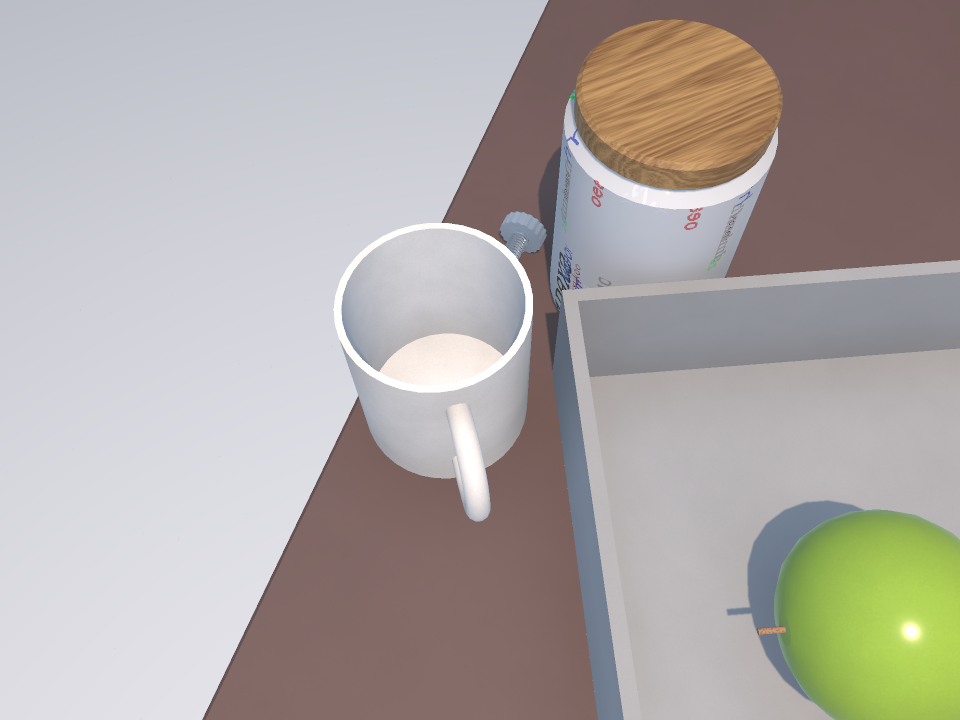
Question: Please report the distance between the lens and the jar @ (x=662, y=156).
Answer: 31.1 cm.

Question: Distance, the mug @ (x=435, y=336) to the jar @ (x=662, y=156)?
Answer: 16.3 cm.

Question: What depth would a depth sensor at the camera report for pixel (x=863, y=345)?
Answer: 41.4 cm.

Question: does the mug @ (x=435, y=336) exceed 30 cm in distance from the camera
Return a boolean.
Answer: True

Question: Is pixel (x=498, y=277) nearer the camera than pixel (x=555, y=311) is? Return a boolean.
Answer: True

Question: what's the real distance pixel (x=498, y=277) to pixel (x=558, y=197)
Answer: 4.7 cm.

